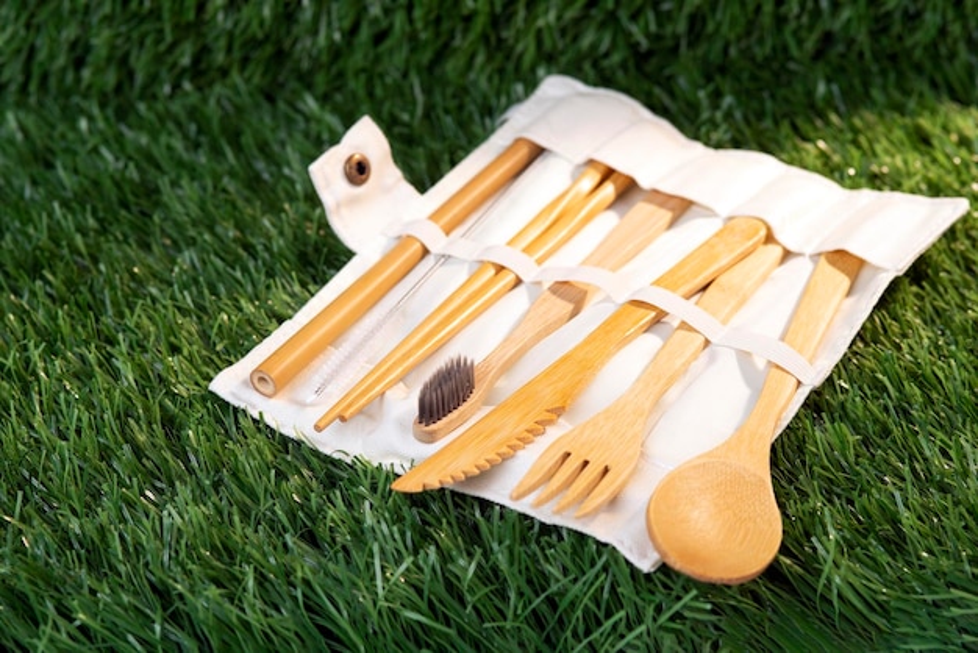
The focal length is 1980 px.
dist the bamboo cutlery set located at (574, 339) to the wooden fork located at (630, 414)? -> 6.0 cm
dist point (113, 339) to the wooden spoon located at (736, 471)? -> 29.5 cm
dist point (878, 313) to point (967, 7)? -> 26.3 cm
